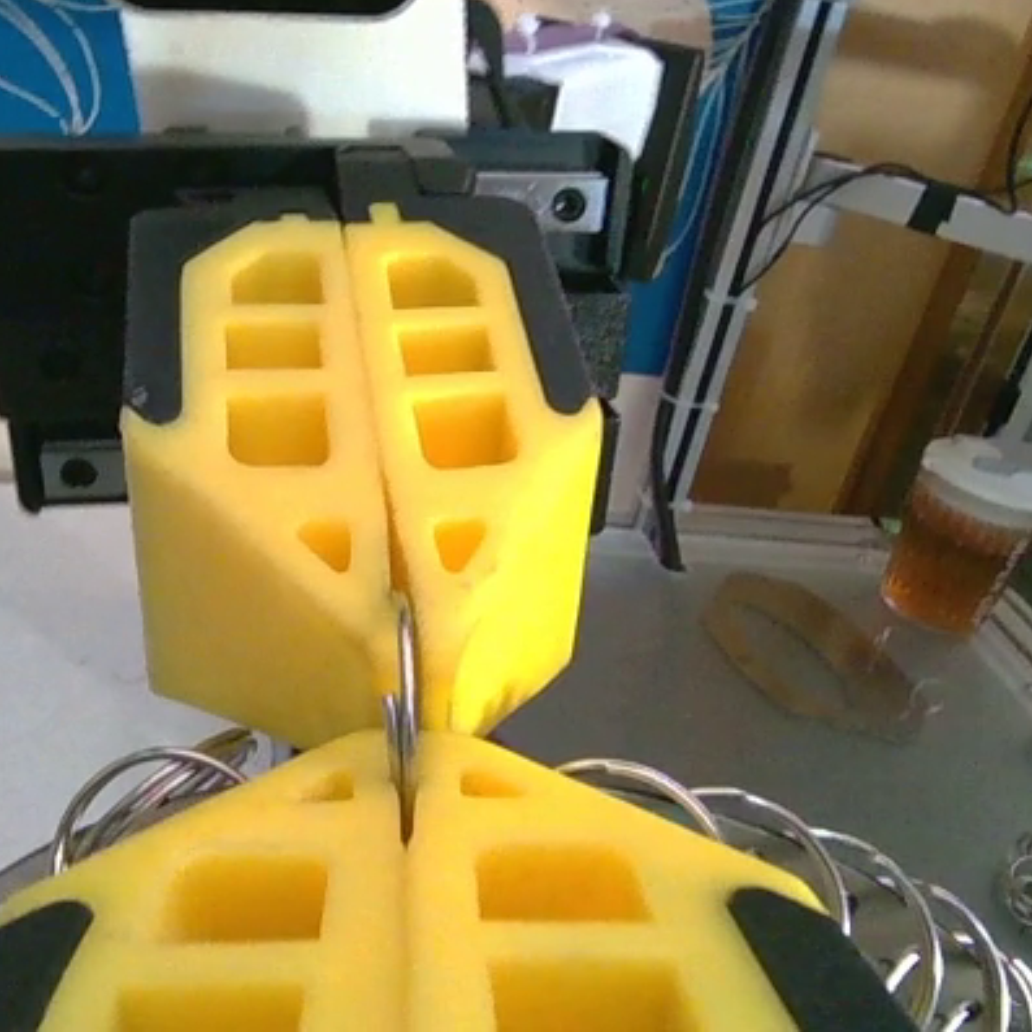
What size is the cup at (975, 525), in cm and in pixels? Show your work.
Physical span ≈ 14.2 cm
Edge pixels: (936, 627), (1007, 443)
Apparent span = √((1007 − 936)² + (627 − 443)²) = 197 px
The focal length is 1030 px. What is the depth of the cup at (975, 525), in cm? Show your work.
Distance from the camera = focal length × physical span / apparent span = 1030 × 14.2 / 197 = 74.2 cm
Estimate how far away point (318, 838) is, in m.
0.072
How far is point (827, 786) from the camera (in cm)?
58.9
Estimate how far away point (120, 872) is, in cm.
6.8
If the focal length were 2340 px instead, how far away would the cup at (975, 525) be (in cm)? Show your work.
Distance from the camera = focal length × physical span / apparent span = 2340 × 14.2 / 197 = 168.7 cm
